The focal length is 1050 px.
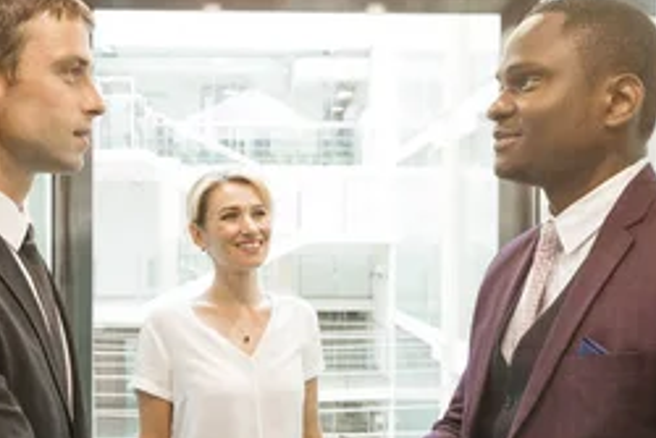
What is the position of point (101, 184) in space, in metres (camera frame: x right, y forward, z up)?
(-0.69, 3.21, 0.10)

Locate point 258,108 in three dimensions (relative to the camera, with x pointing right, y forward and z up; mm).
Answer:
(-216, 3260, 339)

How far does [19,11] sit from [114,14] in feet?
5.59

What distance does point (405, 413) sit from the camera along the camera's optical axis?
10.9ft

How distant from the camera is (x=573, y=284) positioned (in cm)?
145

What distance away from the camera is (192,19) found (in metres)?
3.19

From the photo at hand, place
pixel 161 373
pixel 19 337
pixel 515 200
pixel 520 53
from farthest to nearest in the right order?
pixel 515 200 → pixel 161 373 → pixel 520 53 → pixel 19 337

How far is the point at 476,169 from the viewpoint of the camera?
328 cm

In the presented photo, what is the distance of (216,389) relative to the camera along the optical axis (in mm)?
2444

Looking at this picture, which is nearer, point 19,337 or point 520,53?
point 19,337

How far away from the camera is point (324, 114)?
3264 mm

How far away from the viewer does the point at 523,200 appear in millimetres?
3142

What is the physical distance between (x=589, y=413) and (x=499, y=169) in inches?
18.1

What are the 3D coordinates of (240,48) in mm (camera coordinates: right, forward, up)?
(-270, 3237, 520)

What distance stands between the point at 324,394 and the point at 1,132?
76.8 inches

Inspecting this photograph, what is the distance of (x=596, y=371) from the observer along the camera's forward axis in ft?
4.49

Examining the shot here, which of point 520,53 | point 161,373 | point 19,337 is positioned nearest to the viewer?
point 19,337

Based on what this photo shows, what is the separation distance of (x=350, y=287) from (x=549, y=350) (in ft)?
6.16

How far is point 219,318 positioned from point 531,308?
3.77ft

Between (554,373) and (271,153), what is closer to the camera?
(554,373)

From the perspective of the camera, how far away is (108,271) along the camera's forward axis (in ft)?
10.6

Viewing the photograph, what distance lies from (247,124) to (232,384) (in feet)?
3.42
